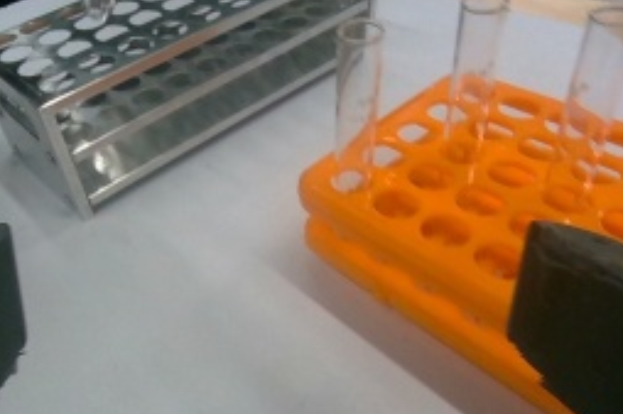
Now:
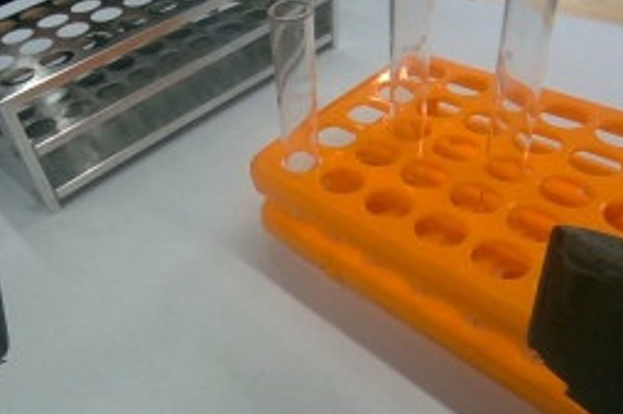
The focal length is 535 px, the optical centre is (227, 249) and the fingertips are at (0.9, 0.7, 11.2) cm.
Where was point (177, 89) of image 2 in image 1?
[211, 96]
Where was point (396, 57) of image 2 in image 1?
[456, 78]
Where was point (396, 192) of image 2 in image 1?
[452, 218]
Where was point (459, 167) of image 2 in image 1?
[516, 195]
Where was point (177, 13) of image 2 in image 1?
[219, 20]
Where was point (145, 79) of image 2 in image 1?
[183, 86]
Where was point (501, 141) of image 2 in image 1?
[561, 170]
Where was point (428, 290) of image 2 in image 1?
[479, 318]
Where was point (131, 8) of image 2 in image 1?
[169, 12]
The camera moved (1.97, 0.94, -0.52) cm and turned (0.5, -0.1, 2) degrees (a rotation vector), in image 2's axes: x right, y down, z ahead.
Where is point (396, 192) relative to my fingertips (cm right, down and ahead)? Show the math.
Match in image 1: (452, 218)
Lens distortion: small
Without the rotation = (452, 218) rotated by (-0.5, 0.1, -2) degrees = (452, 215)
Shift in x = 452 - 396 = 56 px
Pixels from centre = 452 - 227 = 225 px
Depth = (focal length * move right - pixels from centre * move ahead) / shift = (535 * 1.97 - 225 * (-0.52)) / 56 = (1053.95 - (-117)) / 56 = 1170.95 / 56 = 20.9 cm
Right of the camera = (x - centre x) * depth / focal length = (396 - 227) * 20.9 / 535 = 6.6 cm
Down from the camera = (y - centre y) * depth / focal length = (192 - 249) * 20.9 / 535 = -2.2 cm
Offset = (right, down, depth) - fingertips = (6.6, -2.2, 20.9) - (0.9, 0.7, 11.2) = (5.7, -2.9, 9.7) cm
Between the fingers? no
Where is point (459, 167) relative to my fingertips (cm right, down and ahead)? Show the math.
Match in image 1: (516, 195)
Lens distortion: small
Without the rotation = (516, 195) rotated by (-0.5, 0.1, -2) degrees = (515, 190)
Shift in x = 515 - 459 = 56 px
Pixels from centre = 515 - 227 = 288 px
Depth = (focal length * move right - pixels from centre * move ahead) / shift = (535 * 1.97 - 288 * (-0.52)) / 56 = (1053.95 - (-149.76)) / 56 = 1203.71 / 56 = 21.5 cm
Right of the camera = (x - centre x) * depth / focal length = (459 - 227) * 21.5 / 535 = 9.3 cm
Down from the camera = (y - centre y) * depth / focal length = (167 - 249) * 21.5 / 535 = -3.3 cm
Offset = (right, down, depth) - fingertips = (9.3, -3.3, 21.5) - (0.9, 0.7, 11.2) = (8.4, -4.0, 10.3) cm
Between the fingers? no
